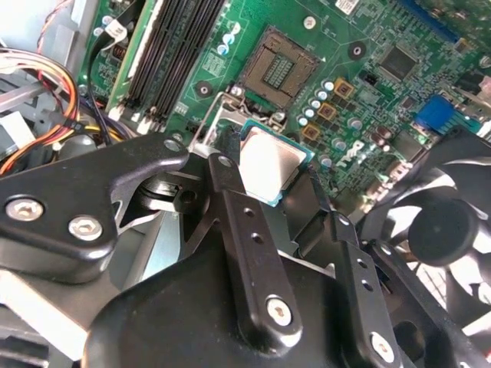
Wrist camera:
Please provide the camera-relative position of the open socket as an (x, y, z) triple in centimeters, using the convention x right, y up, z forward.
(2.4, 7.6, 20.6)
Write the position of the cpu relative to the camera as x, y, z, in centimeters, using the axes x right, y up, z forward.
(1.3, 0.9, 14.9)
